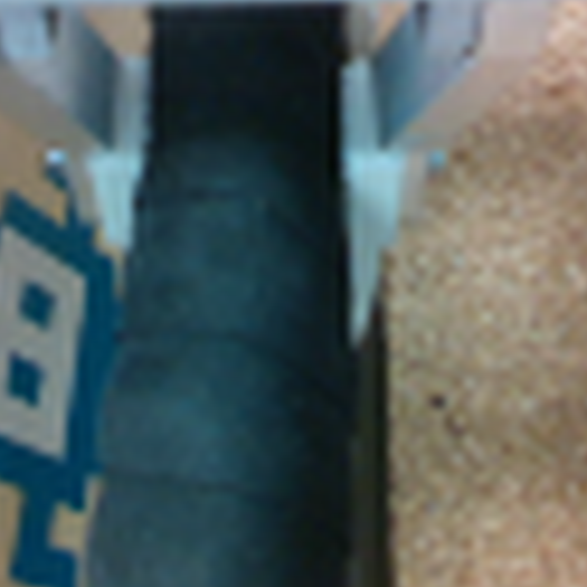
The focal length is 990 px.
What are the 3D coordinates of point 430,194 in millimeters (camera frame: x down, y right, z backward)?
(-27, 38, -275)

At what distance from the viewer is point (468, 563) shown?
232mm

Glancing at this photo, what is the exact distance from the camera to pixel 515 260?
256mm

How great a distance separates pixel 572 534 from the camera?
22.3cm

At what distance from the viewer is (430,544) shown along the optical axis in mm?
238

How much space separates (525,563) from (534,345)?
0.053 m

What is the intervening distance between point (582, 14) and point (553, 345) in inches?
3.71

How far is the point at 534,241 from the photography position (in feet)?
0.839

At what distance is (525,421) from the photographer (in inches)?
9.38

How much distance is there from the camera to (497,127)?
0.273 m

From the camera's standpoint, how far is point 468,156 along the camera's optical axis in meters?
0.273

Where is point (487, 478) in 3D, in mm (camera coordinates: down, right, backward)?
(44, 46, -237)

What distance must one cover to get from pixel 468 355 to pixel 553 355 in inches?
0.84

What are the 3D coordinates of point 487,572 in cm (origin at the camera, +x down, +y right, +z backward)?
(6.4, 4.5, -22.9)

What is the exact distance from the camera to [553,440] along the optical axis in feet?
0.765

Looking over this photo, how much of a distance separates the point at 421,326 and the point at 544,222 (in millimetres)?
41

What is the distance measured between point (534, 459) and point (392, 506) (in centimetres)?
3.7

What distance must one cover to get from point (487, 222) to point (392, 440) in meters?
0.063
